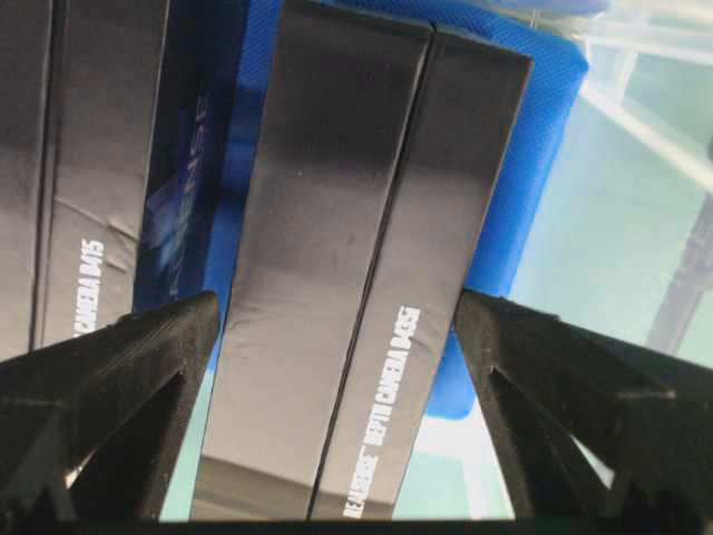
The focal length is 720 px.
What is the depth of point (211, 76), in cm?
20.3
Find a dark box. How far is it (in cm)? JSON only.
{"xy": [345, 66], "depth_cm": 13.6}
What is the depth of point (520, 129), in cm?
23.4
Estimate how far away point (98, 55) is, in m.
0.148
